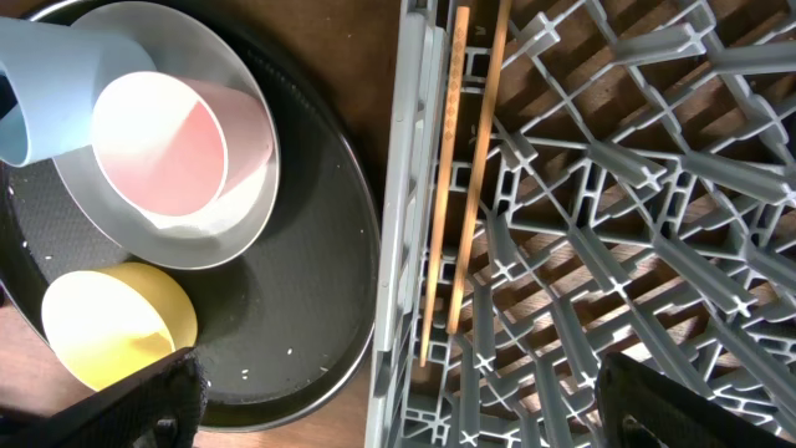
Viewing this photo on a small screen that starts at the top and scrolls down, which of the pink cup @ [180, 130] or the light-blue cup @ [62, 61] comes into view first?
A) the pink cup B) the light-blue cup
B
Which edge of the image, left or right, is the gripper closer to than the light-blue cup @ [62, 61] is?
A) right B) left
A
